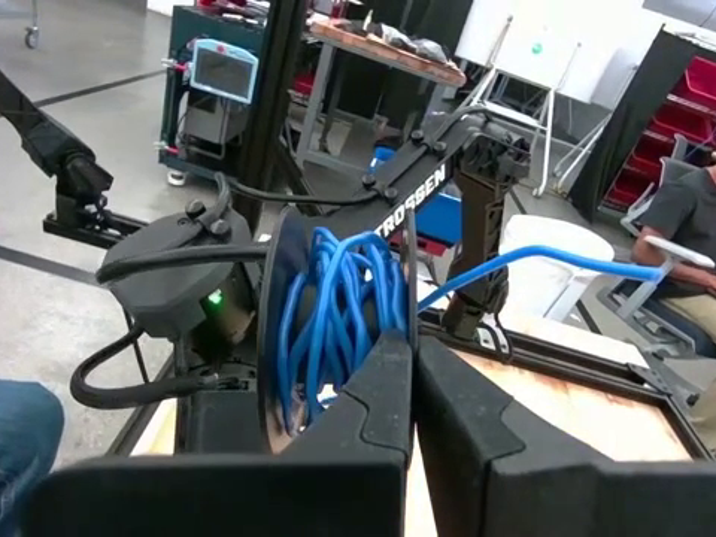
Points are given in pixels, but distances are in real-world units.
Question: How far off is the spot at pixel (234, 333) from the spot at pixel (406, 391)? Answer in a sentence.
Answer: I'd say 0.8ft.

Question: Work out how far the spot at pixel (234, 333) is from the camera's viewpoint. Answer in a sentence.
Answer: I'd say 1.0ft.

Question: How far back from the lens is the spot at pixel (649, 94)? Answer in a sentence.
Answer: Its depth is about 12.7ft.

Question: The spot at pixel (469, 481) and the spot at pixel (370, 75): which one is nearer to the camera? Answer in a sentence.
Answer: Pretty sure it's the spot at pixel (469, 481).

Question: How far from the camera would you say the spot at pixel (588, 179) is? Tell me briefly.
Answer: About 14.2ft.

